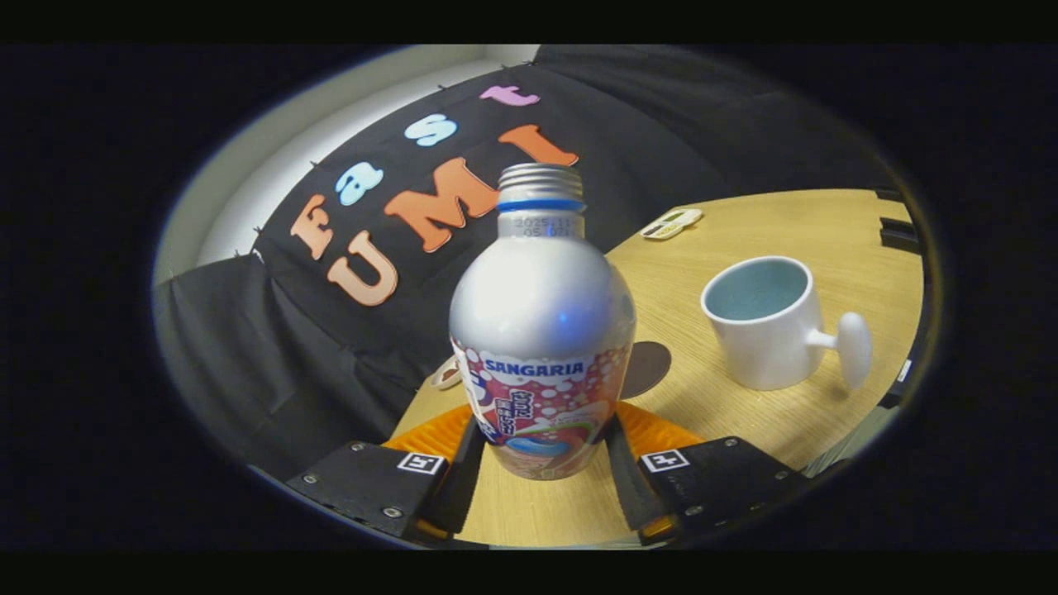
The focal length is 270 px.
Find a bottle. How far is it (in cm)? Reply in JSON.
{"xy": [541, 330], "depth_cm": 7.4}
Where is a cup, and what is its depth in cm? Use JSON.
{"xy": [764, 322], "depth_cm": 9.2}
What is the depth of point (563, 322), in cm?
7.4
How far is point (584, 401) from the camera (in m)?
0.08
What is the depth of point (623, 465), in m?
0.08
